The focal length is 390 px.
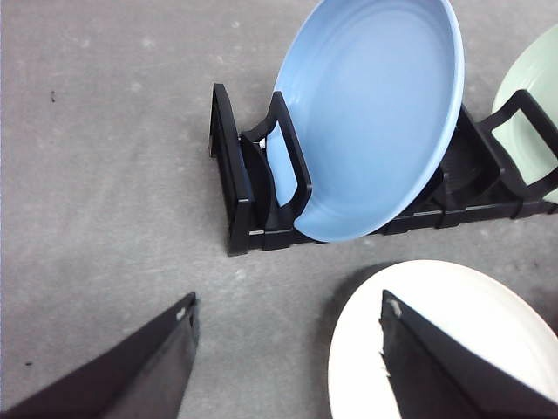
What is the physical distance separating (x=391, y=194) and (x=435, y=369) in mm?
195

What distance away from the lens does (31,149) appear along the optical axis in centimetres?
35.0

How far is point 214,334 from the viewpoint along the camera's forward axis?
29.6 centimetres

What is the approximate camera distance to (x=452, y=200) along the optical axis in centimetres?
38.2

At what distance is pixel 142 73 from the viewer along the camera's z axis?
43.1 cm

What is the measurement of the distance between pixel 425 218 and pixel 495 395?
0.317 metres

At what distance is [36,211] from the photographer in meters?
0.320

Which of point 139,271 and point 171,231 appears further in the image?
point 171,231

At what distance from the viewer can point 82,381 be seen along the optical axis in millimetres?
77

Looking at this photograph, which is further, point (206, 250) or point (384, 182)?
point (206, 250)

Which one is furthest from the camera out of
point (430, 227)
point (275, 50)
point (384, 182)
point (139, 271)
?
point (275, 50)

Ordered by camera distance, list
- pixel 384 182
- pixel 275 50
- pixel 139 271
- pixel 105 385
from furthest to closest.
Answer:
pixel 275 50
pixel 139 271
pixel 384 182
pixel 105 385

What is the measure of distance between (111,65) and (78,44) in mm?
47

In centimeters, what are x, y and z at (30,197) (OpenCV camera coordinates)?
(-21.2, -0.9, 32.5)

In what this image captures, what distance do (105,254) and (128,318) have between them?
0.056 metres

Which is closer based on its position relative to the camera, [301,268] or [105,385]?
[105,385]

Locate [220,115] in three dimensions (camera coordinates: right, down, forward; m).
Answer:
(-0.056, -0.075, 0.318)

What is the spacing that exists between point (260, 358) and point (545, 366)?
0.767 ft

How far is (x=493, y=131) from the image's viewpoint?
1.488 ft

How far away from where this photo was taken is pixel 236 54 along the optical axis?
483 millimetres

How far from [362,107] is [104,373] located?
280mm

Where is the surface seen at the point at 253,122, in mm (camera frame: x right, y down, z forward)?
(-40, -93, 425)

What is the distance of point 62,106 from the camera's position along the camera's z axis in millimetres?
384
